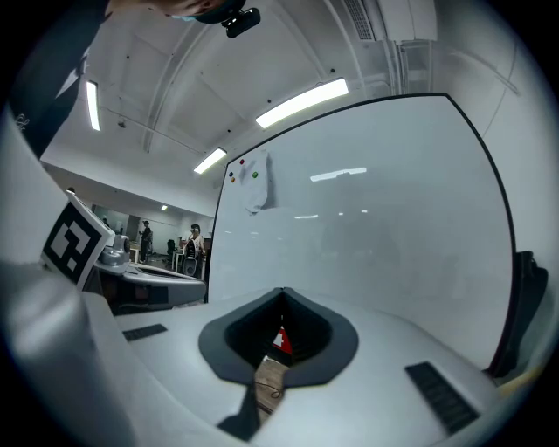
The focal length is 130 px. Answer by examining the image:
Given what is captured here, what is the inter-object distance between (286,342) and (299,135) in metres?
0.782

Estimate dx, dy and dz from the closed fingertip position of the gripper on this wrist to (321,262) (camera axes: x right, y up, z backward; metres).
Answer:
(0.119, -0.057, -0.240)

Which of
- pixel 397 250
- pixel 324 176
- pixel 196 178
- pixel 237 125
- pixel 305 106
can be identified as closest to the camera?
pixel 397 250

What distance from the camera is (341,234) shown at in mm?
334

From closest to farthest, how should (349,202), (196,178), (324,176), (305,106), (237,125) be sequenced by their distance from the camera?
(349,202)
(324,176)
(305,106)
(237,125)
(196,178)

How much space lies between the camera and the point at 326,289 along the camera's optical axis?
1.054ft

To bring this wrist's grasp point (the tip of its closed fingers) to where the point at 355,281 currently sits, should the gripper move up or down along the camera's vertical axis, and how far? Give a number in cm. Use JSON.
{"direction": "down", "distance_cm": 9.3}

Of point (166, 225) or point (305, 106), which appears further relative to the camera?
point (166, 225)

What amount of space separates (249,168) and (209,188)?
13.621 ft

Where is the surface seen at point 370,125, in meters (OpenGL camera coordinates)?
(0.300, 0.327, -0.332)

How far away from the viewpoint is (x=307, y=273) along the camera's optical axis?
36.3 cm

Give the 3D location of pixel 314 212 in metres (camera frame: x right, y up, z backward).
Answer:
(0.102, 0.031, -0.393)

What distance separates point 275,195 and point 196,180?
4.319 metres

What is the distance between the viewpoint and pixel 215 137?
248.5cm

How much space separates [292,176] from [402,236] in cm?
39.1

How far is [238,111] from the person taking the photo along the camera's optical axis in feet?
6.163

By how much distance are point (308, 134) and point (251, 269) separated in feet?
1.940

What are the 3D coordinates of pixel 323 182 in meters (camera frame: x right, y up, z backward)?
(0.134, 0.129, -0.397)

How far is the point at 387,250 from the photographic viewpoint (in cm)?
25.9

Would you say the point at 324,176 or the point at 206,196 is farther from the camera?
the point at 206,196

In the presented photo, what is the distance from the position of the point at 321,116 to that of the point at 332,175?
12.27 inches

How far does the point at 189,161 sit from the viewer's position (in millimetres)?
3117

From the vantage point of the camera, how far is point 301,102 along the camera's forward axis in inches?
48.99

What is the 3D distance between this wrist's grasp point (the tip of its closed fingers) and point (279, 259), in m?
0.329

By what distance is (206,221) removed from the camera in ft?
13.767

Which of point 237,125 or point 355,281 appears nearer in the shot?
point 355,281

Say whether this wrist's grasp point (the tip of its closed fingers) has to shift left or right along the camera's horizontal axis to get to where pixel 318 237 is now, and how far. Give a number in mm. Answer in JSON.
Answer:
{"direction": "right", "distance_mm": 113}
